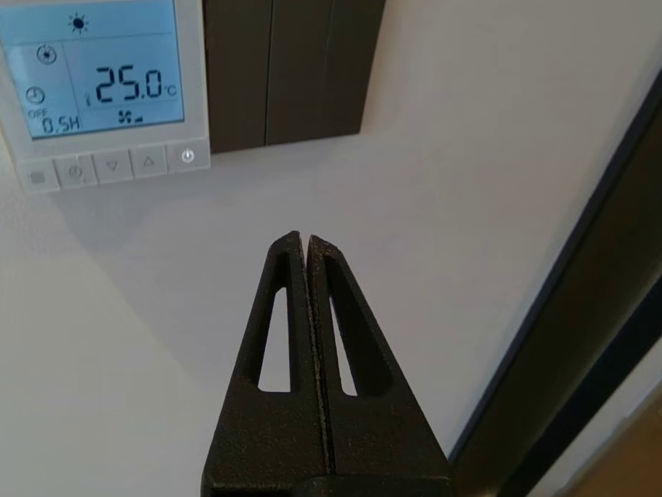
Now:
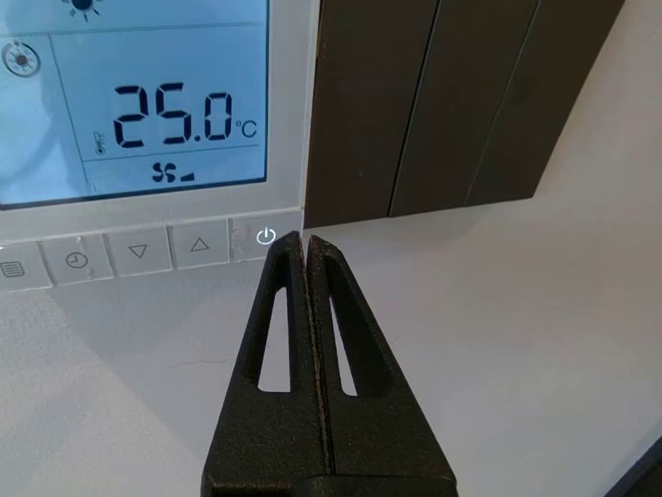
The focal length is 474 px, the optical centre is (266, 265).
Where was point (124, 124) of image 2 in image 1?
[101, 89]
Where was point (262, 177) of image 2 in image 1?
[182, 119]
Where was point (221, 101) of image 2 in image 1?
[155, 75]
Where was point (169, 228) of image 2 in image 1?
[129, 150]
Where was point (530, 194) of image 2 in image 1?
[357, 131]
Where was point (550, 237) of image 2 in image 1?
[385, 162]
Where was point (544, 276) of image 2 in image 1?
[388, 191]
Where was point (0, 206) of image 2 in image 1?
[32, 138]
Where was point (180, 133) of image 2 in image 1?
[133, 93]
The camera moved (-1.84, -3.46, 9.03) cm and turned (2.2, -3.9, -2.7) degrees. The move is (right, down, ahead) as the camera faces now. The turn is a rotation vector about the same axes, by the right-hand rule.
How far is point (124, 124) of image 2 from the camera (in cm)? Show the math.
Same point in image 1: (101, 89)
Lens distortion: small
With the camera's turn undone = (101, 89) rotated by (-2.2, 3.9, 2.7) degrees = (146, 106)
Parallax in x = 146 - 124 = 22 px
Pixels from centre = 146 - 266 = -120 px
Depth = (focal length * move right - pixels from centre * move ahead) / parallax = (474 * (-1.84) - (-120) * 9.03) / 22 = (-872.16 - (-1083.6)) / 22 = 211.44 / 22 = 9.6 cm
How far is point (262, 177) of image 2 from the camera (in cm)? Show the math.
Same point in image 1: (182, 119)
Lens distortion: small
With the camera's turn undone = (182, 119) rotated by (-2.2, 3.9, 2.7) degrees = (222, 137)
Parallax in x = 222 - 262 = -40 px
Pixels from centre = 222 - 266 = -44 px
Depth = (focal length * move right - pixels from centre * move ahead) / parallax = (474 * (-1.84) - (-44) * 9.03) / (-40) = (-872.16 - (-397.32)) / (-40) = -474.84 / (-40) = 11.9 cm
